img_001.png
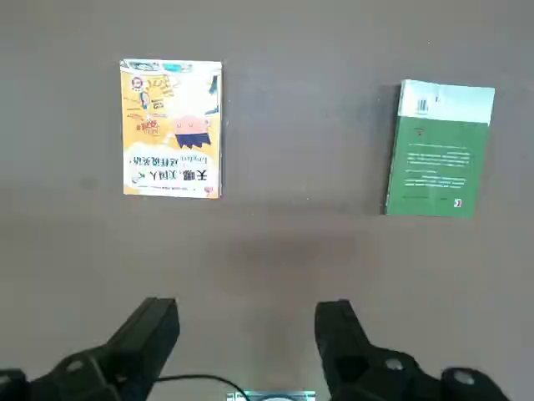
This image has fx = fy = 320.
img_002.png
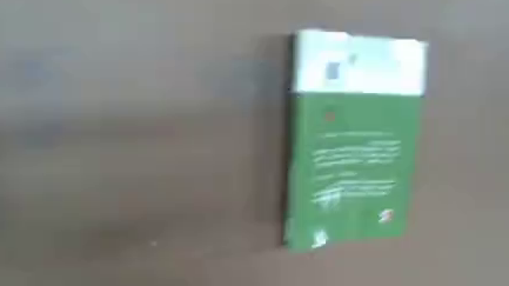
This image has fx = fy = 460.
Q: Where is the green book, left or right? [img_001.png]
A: Right.
